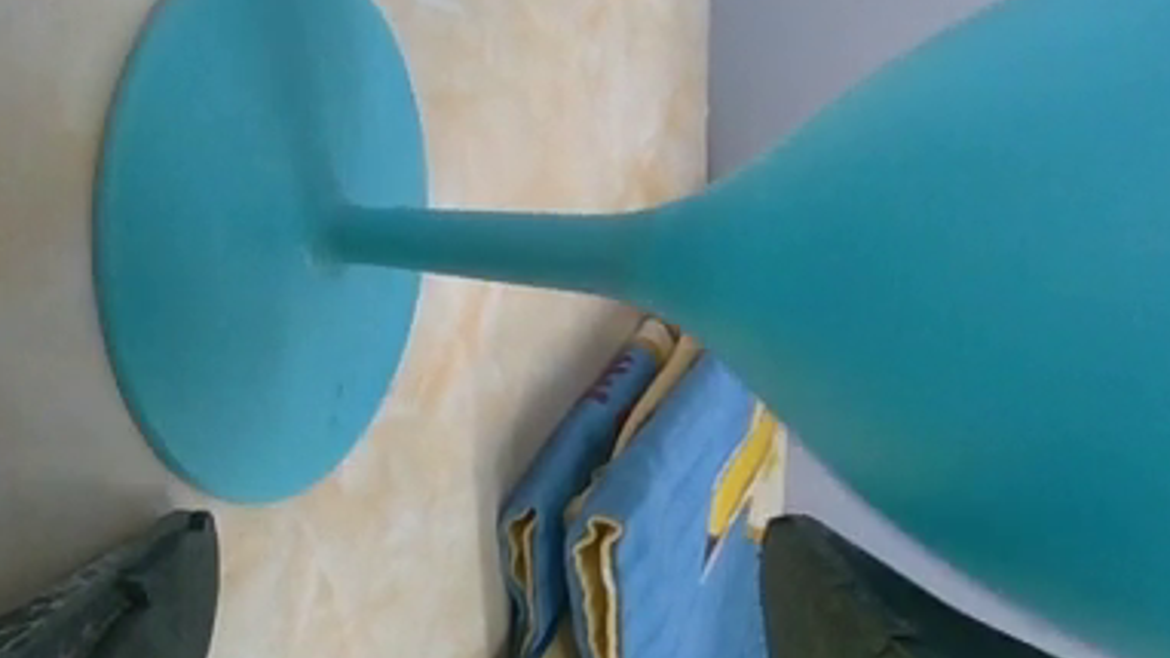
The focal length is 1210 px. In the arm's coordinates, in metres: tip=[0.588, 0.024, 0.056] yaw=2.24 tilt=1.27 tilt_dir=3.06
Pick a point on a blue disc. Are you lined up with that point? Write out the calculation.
Blue disc: at (267, 111)
Spot straight below the gripper: (256, 496)
Gap right in the image ≈ 0.000 m
Gap up in the image ≈ 0.051 m
Image right, in the arm's axes = (cos(yaw), sin(yaw)) = (cos(2.24), sin(2.24)) = (-0.620, 0.784)
Image up, in the arm's axes = (-sin(yaw), cos(yaw)) = (-0.784, -0.620)
Move = gap right × image right + gap up × image up = 0.000 × (-0.620, 0.784) + 0.051 × (-0.784, -0.620) = (-0.040, -0.032) m
Target = tip + move = (0.588, 0.024) + (-0.040, -0.032) = (0.548, -0.008) m
Distance to move = √((-0.040)² + (-0.032)²) = 0.051 m
Lined up (within 0.02 m)? 0.051 ≥ 0.02, so no
